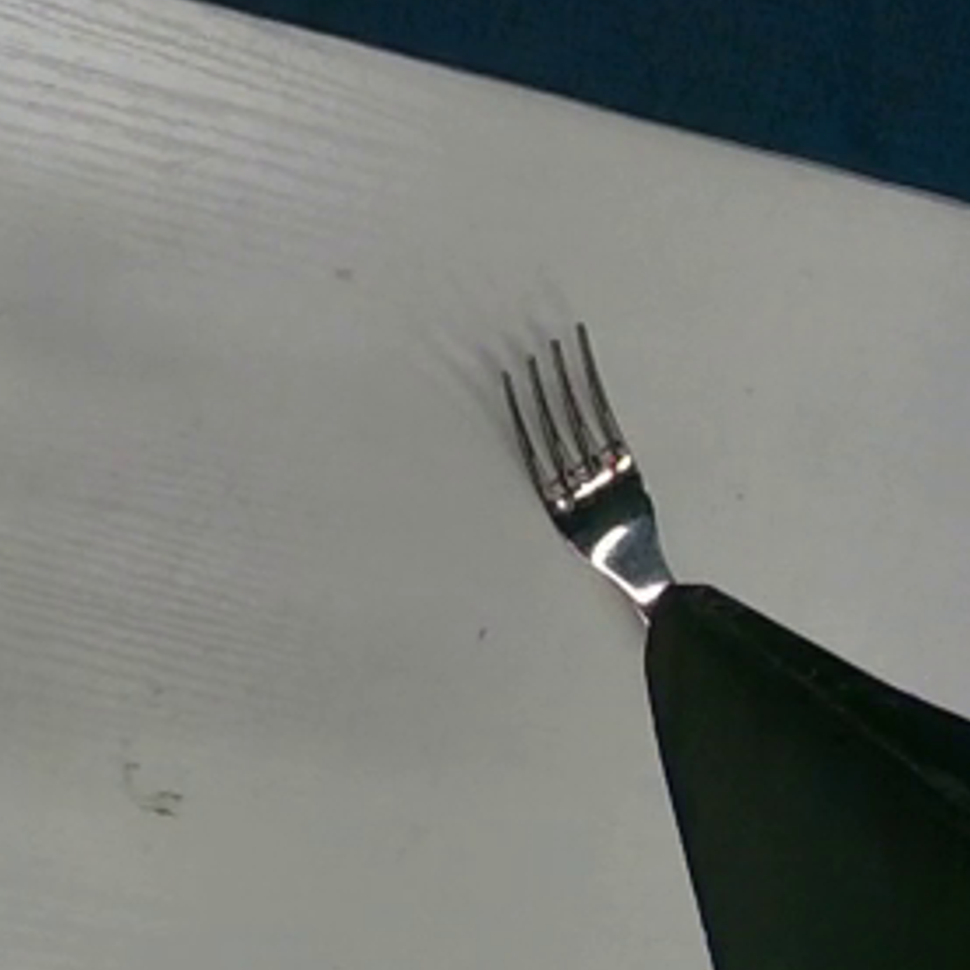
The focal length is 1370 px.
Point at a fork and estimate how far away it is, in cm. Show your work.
Pixel: (583, 477)
Edges: (542, 500), (636, 464)
Apparent size = sqrt((636 - 542)^2 + (500 - 464)^2) = 101 px
True size ≈ 2.4 cm
Depth = focal length * true size / apparent size = 1370 * 2.4 / 101 = 32.6 cm
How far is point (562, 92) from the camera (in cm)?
30.1
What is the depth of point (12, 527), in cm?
30.1
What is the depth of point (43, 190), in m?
0.29
